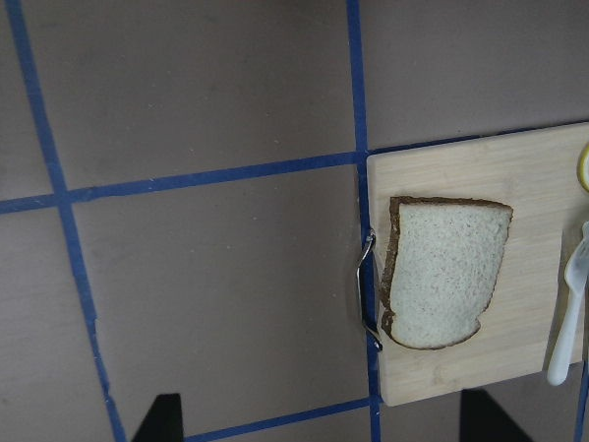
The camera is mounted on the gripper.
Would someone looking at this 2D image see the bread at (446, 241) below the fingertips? No.
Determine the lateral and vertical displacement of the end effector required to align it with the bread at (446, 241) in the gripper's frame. Right by 4.9in, then up by 1.1in.
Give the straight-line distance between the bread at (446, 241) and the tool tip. Roughly 10.3in.
